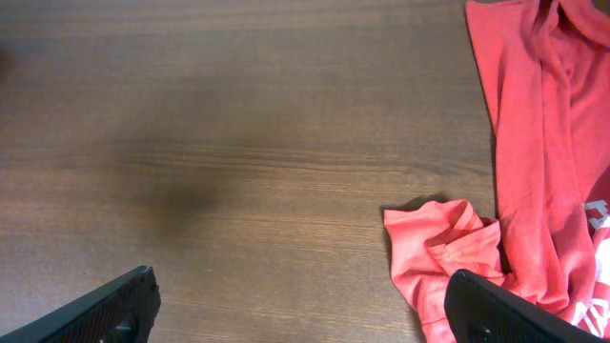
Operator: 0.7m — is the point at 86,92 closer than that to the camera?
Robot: yes
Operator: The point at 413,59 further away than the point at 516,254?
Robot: yes
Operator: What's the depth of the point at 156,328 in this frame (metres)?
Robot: 0.347
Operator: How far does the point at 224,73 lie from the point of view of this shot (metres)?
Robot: 0.504
